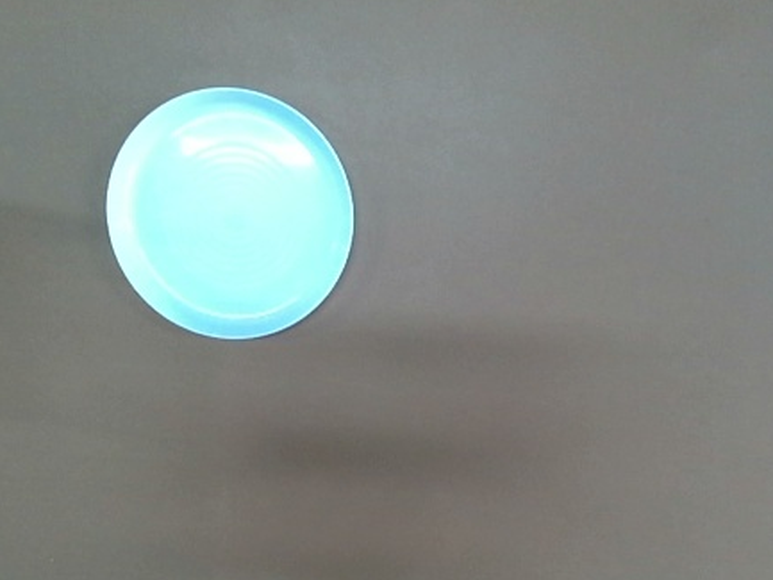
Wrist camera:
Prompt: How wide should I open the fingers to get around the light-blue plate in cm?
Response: 18.6 cm.

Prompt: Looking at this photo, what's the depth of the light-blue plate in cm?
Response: 53.1 cm.

